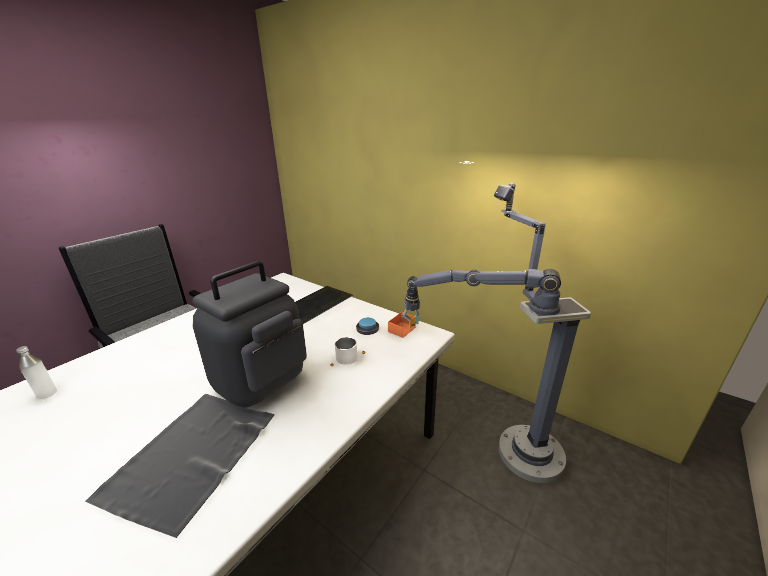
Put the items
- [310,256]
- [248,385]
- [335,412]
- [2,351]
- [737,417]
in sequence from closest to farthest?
[248,385] < [335,412] < [2,351] < [737,417] < [310,256]

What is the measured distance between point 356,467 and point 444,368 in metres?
1.063

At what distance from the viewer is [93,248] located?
2095 mm

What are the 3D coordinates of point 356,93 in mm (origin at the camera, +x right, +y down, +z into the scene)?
(-184, -1298, 2386)

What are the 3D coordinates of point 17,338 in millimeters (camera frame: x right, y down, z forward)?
(-2098, 289, 2047)

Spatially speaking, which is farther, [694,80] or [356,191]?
[356,191]

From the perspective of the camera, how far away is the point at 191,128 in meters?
2.502

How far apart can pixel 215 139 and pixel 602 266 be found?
2.706 meters

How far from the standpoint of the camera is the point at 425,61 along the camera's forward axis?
203.8 centimetres

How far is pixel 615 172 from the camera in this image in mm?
1696

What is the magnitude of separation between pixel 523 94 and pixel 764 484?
7.442 feet

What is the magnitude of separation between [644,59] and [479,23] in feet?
2.566

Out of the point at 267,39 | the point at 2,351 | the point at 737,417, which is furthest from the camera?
the point at 267,39

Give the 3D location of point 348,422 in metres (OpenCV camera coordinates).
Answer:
(-0.136, 0.516, 1.371)

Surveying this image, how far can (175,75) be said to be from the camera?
7.690 feet

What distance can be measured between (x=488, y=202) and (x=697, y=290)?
1089 millimetres

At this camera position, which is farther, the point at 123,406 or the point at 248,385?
the point at 123,406

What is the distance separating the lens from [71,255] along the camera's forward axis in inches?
79.61

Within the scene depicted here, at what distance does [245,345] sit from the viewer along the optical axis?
49.90 inches

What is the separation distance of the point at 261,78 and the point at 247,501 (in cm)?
292.8

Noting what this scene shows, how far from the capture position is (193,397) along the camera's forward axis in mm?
1506

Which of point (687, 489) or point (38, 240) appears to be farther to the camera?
point (38, 240)

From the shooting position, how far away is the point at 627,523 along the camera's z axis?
1.731m
